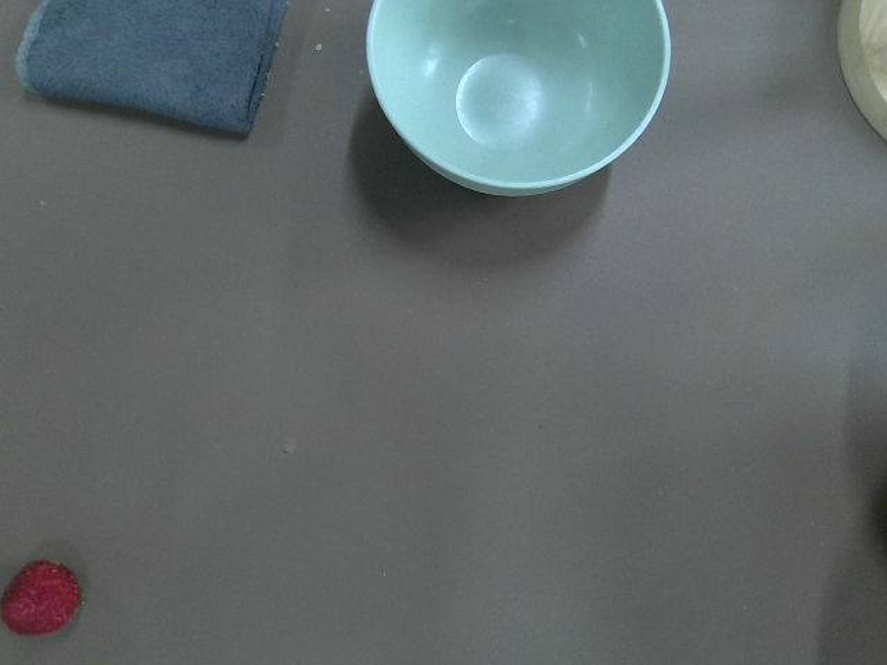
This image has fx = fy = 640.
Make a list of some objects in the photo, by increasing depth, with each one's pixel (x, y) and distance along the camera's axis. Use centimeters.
- red raspberry: [43, 596]; 28.5 cm
- blue folded cloth: [205, 63]; 33.2 cm
- light green bowl: [512, 97]; 33.4 cm

